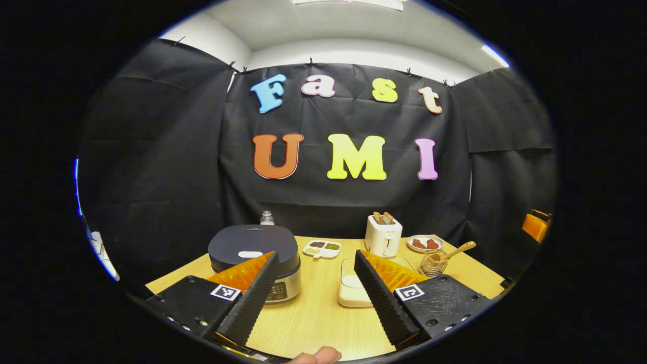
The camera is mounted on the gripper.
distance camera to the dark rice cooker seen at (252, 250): 295 mm
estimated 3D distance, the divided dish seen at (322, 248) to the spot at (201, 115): 1059 mm
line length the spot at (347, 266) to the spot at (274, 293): 288 mm
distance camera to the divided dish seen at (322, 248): 638 mm
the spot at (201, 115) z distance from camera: 673 mm
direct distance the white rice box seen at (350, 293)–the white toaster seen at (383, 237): 298 mm
